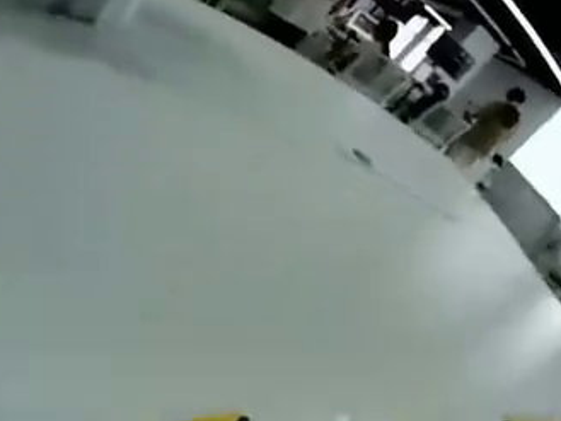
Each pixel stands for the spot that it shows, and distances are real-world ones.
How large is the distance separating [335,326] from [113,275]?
0.468 ft

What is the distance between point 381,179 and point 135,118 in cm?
36.6

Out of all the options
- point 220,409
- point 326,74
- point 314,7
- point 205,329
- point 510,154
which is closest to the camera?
point 220,409

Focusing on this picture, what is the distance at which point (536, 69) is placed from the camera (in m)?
4.774

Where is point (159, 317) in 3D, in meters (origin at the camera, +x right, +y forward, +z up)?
(-0.062, 0.166, -0.050)

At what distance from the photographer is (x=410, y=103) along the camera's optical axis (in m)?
3.531

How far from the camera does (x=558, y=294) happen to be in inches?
67.79

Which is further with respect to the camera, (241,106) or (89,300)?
(241,106)

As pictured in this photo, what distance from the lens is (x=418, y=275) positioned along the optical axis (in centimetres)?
35.4

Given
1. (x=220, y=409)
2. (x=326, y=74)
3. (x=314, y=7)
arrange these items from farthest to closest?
(x=314, y=7) → (x=326, y=74) → (x=220, y=409)

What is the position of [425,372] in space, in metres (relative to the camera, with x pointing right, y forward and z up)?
(0.105, 0.237, -0.122)

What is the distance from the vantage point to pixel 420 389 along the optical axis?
21.8 centimetres

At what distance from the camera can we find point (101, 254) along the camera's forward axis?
0.173 metres

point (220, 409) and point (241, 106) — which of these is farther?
point (241, 106)

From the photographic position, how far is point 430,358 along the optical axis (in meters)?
0.252

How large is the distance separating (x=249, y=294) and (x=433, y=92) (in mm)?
3779

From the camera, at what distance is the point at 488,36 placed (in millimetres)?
5077

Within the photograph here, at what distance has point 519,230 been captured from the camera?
135.4 centimetres

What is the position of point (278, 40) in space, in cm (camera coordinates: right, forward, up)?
(-7.8, 250.2, 126.9)

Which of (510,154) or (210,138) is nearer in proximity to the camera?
(210,138)

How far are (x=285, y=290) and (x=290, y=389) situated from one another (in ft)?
0.234

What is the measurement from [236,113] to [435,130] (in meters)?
3.062

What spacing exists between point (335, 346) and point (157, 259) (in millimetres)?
119
